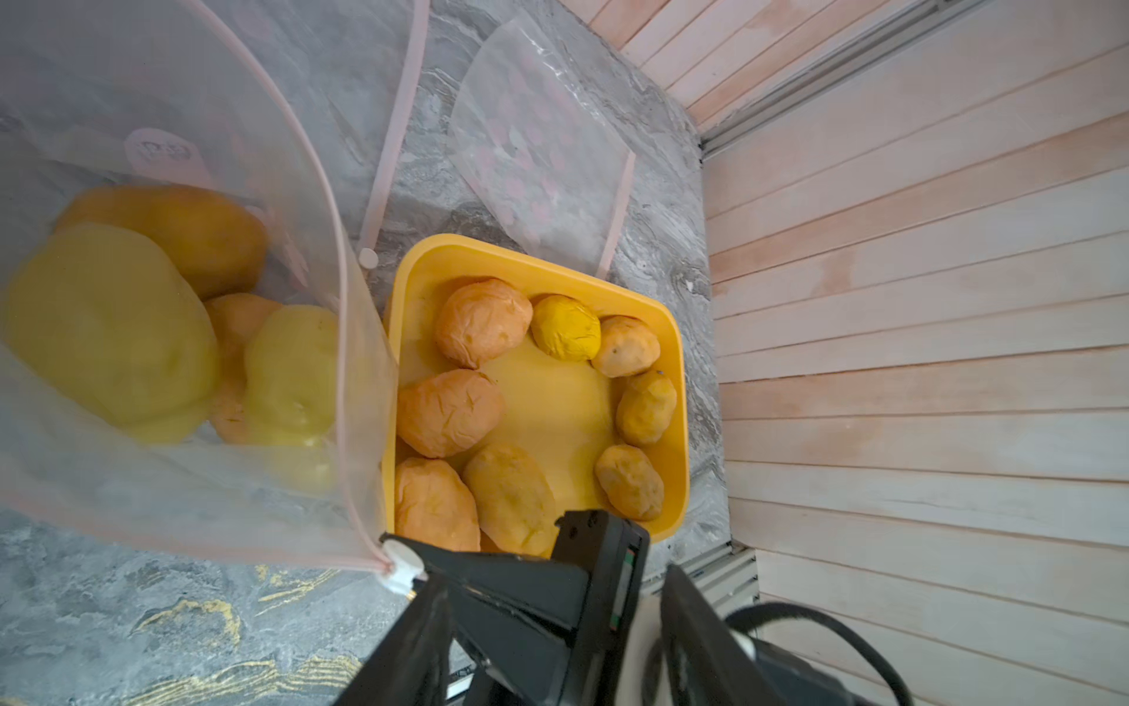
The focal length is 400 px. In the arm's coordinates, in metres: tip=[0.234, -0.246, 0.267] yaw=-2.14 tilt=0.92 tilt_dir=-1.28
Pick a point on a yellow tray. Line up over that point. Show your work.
Yellow tray: pixel (562, 400)
Spot straight below the gripper: (324, 489)
Offset right in the picture ≈ 0.221 m
Offset up in the picture ≈ 0.072 m
Picture right, in the arm's axes = (cos(yaw), sin(yaw)) = (cos(-2.14), sin(-2.14)) = (-0.539, -0.842)
Picture up, in the arm's axes = (-sin(yaw), cos(yaw)) = (0.842, -0.539)
Move = offset right × picture right + offset up × picture up = 0.221 × (-0.539, -0.842) + 0.072 × (0.842, -0.539) = (-0.058, -0.225) m
Goal = tip + move = (0.234, -0.246) + (-0.058, -0.225) = (0.176, -0.471) m
Length of the move = √((-0.058)² + (-0.225)²) = 0.232 m
Already lined up (within 0.02 m)? 0.232 ≥ 0.02, so no
